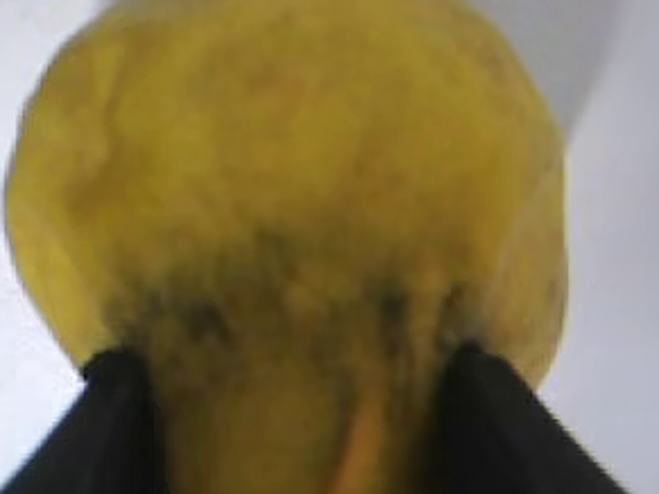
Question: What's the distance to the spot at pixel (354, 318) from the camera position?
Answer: 10.7 centimeters

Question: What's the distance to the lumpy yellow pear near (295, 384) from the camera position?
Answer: 10.5 centimeters

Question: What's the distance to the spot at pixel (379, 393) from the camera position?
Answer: 10.7 centimeters

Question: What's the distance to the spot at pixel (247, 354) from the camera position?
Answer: 10.6 centimeters

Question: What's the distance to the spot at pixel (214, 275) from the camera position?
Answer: 10.8 centimeters

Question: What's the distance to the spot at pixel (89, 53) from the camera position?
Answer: 12.1 centimeters

